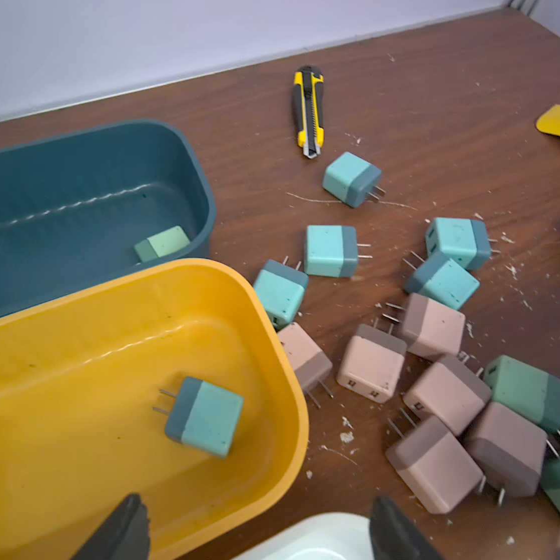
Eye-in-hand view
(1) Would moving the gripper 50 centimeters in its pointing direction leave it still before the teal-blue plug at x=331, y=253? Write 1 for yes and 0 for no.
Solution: 0
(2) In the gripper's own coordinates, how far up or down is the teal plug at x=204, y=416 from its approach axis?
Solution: It's 7.4 centimeters down.
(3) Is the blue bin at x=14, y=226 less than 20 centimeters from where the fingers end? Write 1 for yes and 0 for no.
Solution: 0
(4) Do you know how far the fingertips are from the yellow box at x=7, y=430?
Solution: roughly 23.6 centimeters
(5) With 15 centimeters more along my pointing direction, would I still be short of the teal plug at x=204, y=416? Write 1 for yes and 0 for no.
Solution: 0
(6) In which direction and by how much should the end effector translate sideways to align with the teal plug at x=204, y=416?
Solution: For the teal plug at x=204, y=416: 3.3 centimeters left.
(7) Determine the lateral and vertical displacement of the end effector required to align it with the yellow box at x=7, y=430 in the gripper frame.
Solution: Go 17.9 centimeters left and 9.6 centimeters down.
